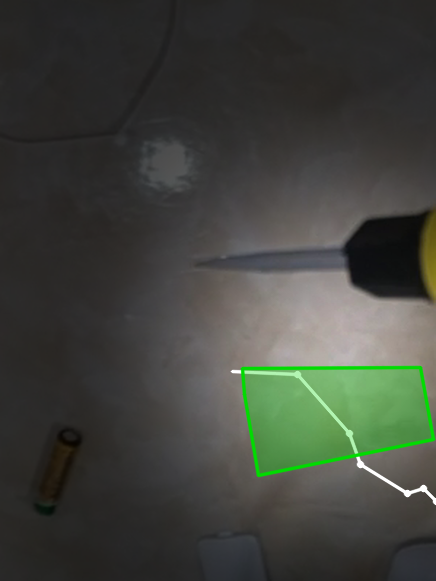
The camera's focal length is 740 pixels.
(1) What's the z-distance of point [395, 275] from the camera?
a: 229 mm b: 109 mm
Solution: b
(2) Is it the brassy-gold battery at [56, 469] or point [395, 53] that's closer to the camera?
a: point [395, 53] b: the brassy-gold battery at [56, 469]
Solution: a
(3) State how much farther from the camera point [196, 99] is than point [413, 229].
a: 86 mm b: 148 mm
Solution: b
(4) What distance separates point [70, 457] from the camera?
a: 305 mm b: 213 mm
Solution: a
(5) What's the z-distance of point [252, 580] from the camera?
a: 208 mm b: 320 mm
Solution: b
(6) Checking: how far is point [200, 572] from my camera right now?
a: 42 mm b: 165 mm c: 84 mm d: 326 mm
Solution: d
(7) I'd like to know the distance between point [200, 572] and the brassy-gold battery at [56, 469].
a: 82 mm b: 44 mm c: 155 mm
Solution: a
